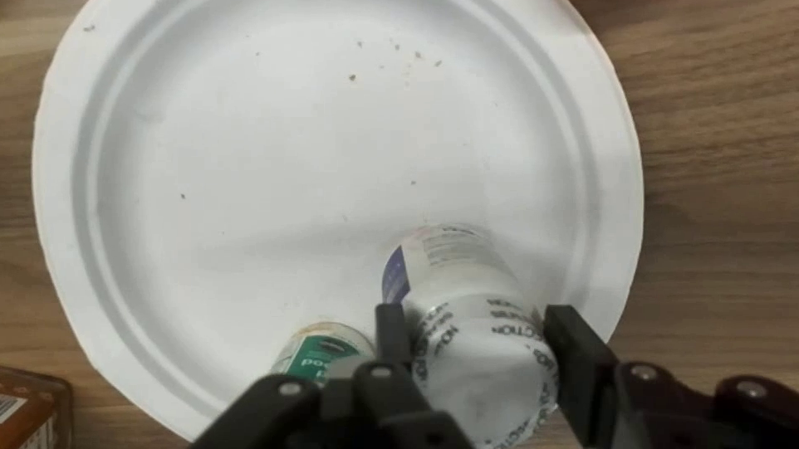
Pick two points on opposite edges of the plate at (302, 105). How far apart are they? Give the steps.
Actual size ≈ 21.2 cm
Edges: (39, 228), (620, 86)
Size in pixels = √((620 - 39)² + (228 - 86)²) = 598 px
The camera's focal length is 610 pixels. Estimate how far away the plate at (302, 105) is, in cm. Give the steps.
Depth = focal length · actual size / size in pixels = 610 · 21.2 / 598 = 21.6 cm
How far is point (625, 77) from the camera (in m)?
0.210
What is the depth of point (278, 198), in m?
0.237
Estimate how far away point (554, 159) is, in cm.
21.5
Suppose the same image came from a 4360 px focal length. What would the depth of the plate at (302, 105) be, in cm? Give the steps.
Depth = focal length · actual size / size in pixels = 4360 · 21.2 / 598 = 154.6 cm
